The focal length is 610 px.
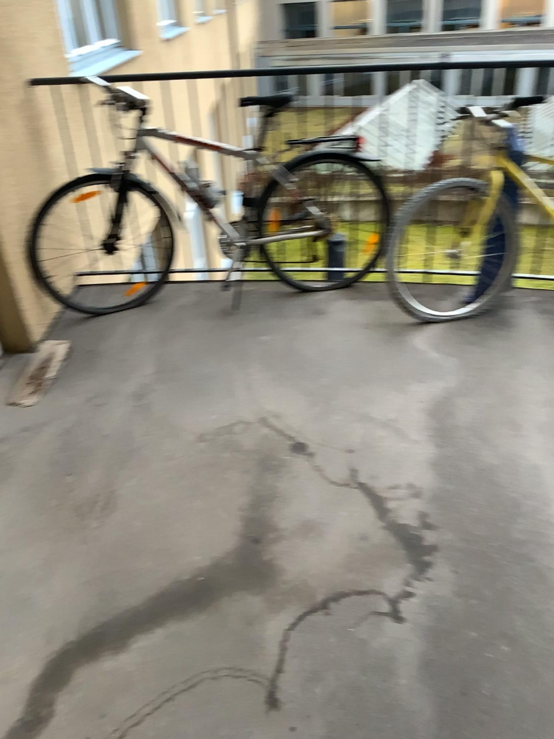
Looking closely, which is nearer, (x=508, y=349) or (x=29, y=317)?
(x=508, y=349)

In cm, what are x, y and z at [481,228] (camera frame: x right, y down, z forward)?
(92, -59, 272)

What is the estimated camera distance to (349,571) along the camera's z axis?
1647 millimetres

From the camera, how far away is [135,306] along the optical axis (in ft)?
10.2

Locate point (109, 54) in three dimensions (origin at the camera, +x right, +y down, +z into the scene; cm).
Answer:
(-90, -167, 333)

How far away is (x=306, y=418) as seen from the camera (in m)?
2.23

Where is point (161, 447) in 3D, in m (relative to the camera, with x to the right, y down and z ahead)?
(-0.40, 0.30, 2.14)

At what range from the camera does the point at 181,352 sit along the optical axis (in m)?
2.69

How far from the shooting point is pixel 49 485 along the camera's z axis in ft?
6.63

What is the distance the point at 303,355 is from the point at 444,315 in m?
0.72

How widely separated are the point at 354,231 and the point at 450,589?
6.25ft

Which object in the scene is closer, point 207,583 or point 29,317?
point 207,583

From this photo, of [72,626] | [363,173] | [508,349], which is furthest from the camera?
[363,173]

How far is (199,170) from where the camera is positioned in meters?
2.89

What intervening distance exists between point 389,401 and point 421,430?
20 cm

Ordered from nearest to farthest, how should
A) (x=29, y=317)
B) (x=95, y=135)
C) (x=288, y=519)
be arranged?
(x=288, y=519) → (x=29, y=317) → (x=95, y=135)

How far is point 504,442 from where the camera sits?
2059 millimetres

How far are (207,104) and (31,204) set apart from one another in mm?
966

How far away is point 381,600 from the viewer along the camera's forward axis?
1.56 metres

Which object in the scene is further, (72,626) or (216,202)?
(216,202)

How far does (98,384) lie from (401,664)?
5.28 feet

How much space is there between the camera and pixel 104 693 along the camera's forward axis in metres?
1.40

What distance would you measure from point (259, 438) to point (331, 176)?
144 centimetres
